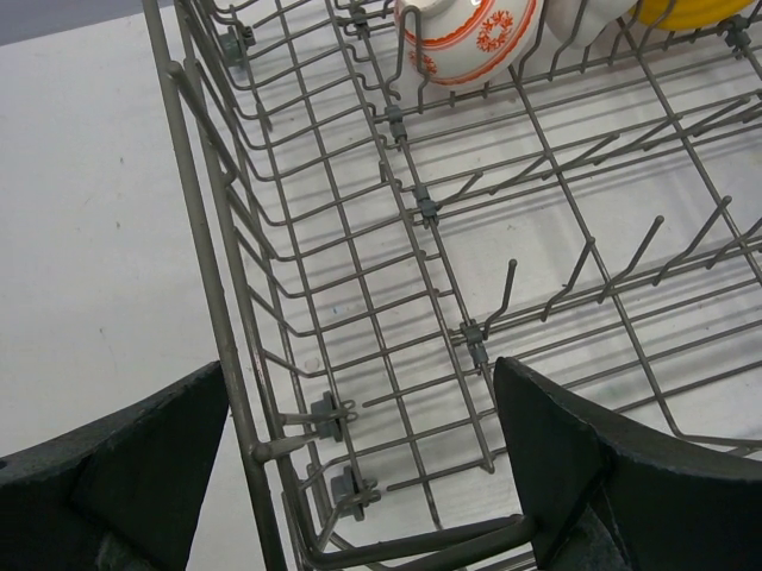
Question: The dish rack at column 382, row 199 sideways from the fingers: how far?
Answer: Centering the tool tip on the dish rack at column 382, row 199 calls for a sideways translation of 0.2 inches right.

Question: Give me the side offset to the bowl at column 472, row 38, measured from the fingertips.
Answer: To line the gripper up with the bowl at column 472, row 38, it needs to move 2.7 inches right.

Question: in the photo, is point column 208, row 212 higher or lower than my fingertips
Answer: Point column 208, row 212 is higher in the photo.

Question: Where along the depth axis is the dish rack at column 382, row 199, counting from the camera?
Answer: The distance between the camera and the dish rack at column 382, row 199 comes out to 14.6 inches.

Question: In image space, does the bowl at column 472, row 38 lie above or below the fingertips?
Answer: The bowl at column 472, row 38 appears above the fingertips in the camera image.

